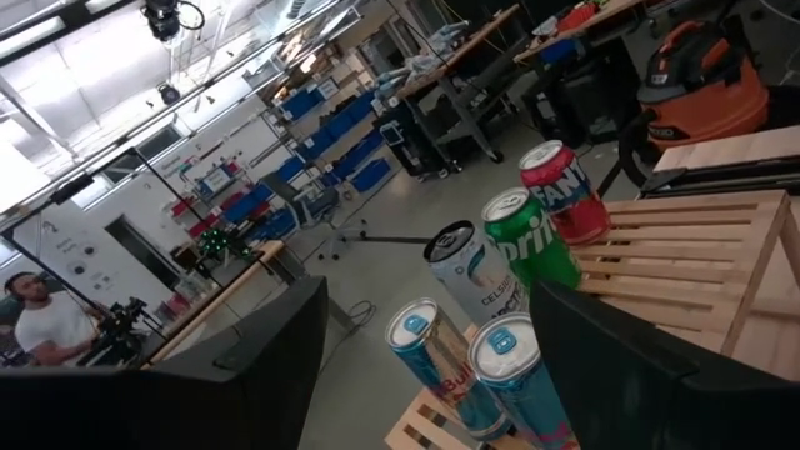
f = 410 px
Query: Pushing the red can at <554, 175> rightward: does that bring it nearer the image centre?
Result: No
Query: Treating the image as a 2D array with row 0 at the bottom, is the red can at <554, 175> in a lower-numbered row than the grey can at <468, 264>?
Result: No
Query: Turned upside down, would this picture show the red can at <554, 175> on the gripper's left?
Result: Yes
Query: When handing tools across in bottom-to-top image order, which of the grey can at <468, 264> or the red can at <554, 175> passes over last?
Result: The red can
